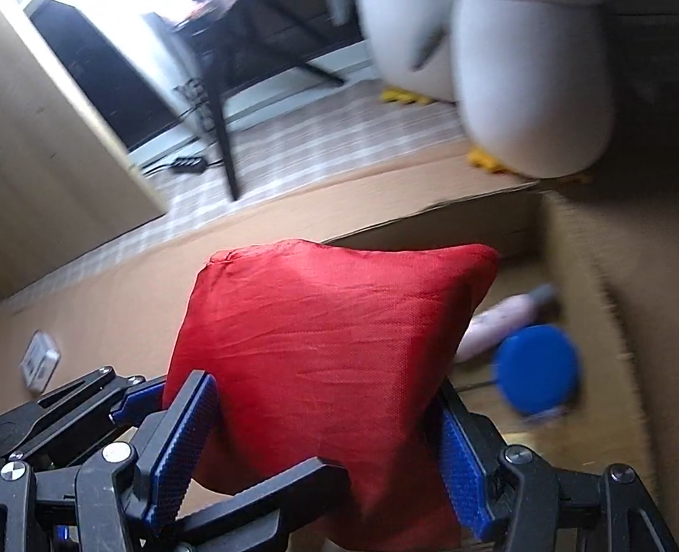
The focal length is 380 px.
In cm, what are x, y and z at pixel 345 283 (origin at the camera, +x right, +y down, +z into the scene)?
(0.2, 0.2, 11.3)

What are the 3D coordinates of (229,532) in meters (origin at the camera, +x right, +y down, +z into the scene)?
(-0.025, 0.060, 0.071)

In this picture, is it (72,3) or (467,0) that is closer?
(467,0)

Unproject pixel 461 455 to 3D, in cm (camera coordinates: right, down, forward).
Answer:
(2.9, 4.2, 8.0)

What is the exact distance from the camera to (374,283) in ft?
0.358

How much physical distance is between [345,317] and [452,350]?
3.1 centimetres

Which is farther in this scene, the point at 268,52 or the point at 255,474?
the point at 268,52

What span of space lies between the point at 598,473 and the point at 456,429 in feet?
0.496

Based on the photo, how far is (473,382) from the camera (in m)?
0.213

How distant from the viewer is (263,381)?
0.111m

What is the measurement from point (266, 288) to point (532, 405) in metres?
0.159

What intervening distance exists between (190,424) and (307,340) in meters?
0.041

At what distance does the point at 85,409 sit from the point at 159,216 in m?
0.368

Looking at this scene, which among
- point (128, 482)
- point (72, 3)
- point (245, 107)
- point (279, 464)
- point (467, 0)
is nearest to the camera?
point (128, 482)

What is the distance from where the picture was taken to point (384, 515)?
94 millimetres

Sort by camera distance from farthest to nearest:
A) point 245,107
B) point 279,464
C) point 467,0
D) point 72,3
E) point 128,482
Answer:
1. point 245,107
2. point 72,3
3. point 467,0
4. point 279,464
5. point 128,482

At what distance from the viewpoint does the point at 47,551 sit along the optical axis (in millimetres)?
49

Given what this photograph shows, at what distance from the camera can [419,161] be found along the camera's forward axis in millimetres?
314

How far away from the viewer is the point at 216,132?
350mm

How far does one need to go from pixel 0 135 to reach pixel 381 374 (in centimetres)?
52.6

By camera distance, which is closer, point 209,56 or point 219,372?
point 219,372

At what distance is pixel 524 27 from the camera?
0.159m

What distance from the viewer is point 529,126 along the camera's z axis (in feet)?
0.676
